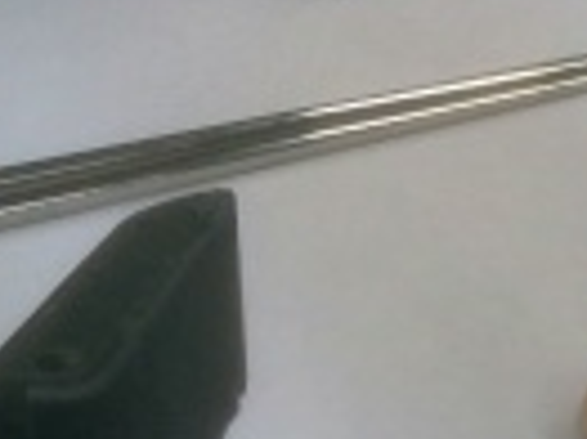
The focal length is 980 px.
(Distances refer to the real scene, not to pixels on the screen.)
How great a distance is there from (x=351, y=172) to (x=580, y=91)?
0.212ft

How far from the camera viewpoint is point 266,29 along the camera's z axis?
29.0 cm

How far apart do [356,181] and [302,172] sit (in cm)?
1.4

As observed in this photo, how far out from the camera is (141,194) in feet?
0.850

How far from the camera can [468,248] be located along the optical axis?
227 mm

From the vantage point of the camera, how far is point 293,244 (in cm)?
23.8

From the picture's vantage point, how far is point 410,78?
0.266 meters

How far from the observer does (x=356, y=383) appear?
212 mm

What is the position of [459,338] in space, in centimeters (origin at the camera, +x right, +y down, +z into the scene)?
(3.7, 2.6, 21.3)

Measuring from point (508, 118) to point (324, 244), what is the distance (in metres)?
0.059

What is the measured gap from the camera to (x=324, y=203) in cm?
24.4

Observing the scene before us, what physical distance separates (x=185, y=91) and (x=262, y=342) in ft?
0.289

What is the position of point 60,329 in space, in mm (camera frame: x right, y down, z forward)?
(-17, 8, 78)

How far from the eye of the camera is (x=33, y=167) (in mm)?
271

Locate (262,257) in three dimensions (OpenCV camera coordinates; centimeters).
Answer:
(-0.6, 0.9, 23.8)

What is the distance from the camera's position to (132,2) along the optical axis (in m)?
0.309
